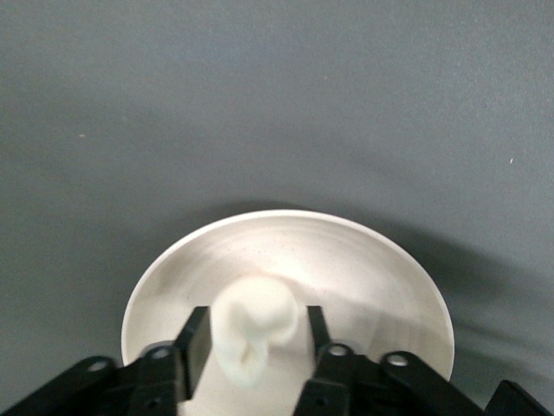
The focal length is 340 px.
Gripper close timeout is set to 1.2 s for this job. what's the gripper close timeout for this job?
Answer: The gripper close timeout is 1.2 s.
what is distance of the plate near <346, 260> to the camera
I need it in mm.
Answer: 201 mm
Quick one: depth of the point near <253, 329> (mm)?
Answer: 214 mm
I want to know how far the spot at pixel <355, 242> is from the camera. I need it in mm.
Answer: 189 mm
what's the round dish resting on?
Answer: on the grey surface
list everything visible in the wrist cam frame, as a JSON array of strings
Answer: ["white round dish", "white rounded object", "black gripper fingers", "grey surface"]
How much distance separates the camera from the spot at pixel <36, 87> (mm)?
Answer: 182 mm
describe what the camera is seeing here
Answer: A black two-finger gripper is positioned around a white rounded object over a white round dish on a plain grey surface.
